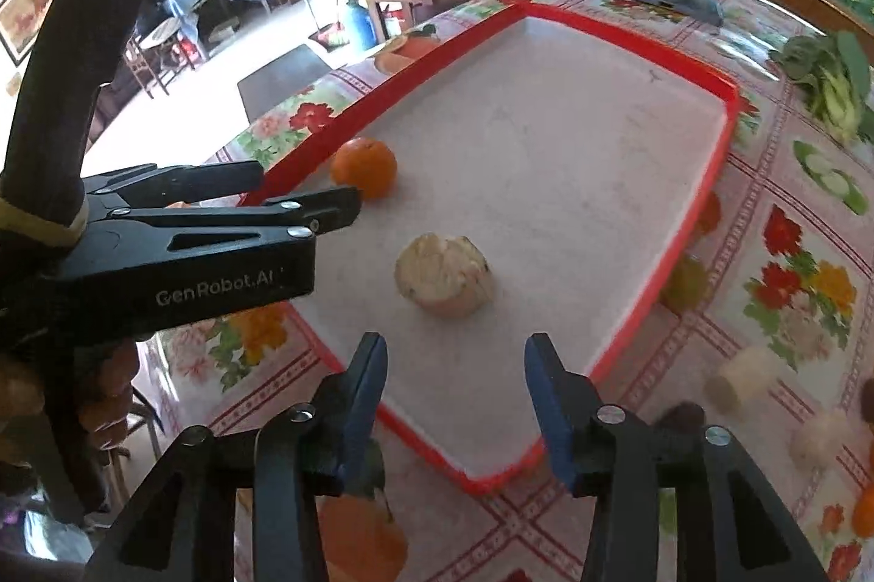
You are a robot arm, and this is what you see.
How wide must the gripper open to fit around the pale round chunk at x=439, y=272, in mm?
about 35 millimeters
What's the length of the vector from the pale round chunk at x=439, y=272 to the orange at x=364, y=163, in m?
about 0.082 meters
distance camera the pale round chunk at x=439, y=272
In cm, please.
about 15.0 centimeters
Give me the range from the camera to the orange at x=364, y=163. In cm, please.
about 19.4 centimeters
